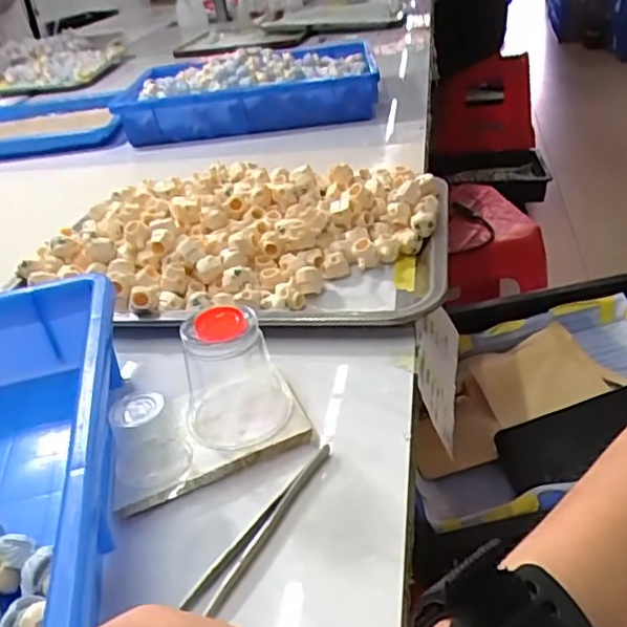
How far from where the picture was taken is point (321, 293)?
1.546 ft

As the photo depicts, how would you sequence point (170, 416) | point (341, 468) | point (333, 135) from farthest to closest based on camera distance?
point (333, 135), point (170, 416), point (341, 468)

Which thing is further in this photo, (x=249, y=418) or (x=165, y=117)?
(x=165, y=117)

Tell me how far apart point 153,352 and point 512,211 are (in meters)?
0.97

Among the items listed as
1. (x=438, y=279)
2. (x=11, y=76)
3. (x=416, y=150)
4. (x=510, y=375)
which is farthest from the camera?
(x=11, y=76)

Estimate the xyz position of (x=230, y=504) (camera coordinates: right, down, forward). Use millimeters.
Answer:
(-41, 95, 313)

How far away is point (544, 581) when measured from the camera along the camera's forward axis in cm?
17.4

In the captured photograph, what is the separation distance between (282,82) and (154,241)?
0.44 m

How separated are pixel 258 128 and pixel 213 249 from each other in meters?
0.43

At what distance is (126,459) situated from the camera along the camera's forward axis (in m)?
0.33

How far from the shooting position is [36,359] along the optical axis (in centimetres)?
41.6

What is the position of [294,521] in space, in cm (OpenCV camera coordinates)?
(-0.9, 9.7, 29.5)

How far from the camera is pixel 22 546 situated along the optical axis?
275 millimetres

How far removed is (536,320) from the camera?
72.5 cm

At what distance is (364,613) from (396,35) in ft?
4.44

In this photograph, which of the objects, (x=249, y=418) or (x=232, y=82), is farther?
(x=232, y=82)

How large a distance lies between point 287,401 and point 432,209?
0.23 meters

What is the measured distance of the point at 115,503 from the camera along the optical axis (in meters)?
0.31

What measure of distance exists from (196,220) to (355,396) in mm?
229

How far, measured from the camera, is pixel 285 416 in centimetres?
35.1

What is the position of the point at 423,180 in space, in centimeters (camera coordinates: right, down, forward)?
(9.7, -11.7, 55.8)

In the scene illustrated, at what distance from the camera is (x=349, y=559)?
0.918 feet

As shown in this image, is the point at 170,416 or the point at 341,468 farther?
the point at 170,416
